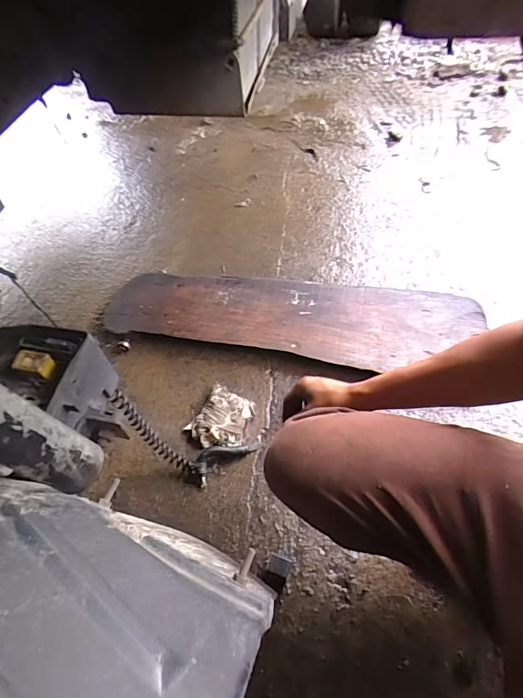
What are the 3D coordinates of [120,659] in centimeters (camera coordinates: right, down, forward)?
(-5.8, 12.8, 17.2)

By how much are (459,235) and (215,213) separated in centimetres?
80.3

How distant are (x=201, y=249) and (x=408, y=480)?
1039 mm

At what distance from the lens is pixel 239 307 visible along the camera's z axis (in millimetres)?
1067

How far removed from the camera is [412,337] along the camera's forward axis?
0.953m

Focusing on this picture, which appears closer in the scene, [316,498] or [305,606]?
[316,498]

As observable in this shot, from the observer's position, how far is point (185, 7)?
586 millimetres

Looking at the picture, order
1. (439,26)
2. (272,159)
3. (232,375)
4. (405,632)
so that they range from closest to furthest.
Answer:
(439,26), (405,632), (232,375), (272,159)

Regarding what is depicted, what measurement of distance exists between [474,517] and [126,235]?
1.325m

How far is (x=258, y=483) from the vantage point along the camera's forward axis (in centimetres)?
81.3

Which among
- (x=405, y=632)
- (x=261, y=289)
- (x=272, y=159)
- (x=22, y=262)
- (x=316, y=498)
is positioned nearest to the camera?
(x=316, y=498)

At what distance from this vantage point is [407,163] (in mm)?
1540

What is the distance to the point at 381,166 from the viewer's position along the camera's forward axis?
1552mm

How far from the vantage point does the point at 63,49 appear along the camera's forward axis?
68.6cm

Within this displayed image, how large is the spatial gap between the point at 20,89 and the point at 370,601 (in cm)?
100.1

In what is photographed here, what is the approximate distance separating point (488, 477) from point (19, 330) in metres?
0.456

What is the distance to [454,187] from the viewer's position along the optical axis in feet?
4.819

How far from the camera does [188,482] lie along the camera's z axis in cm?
82.0

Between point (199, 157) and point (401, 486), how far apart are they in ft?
5.502

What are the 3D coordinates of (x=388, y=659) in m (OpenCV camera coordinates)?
(0.191, 0.468, 0.625)

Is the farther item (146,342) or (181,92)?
(146,342)

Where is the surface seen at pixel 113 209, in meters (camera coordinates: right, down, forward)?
(-0.549, -0.518, 1.538)

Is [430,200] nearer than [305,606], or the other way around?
[305,606]
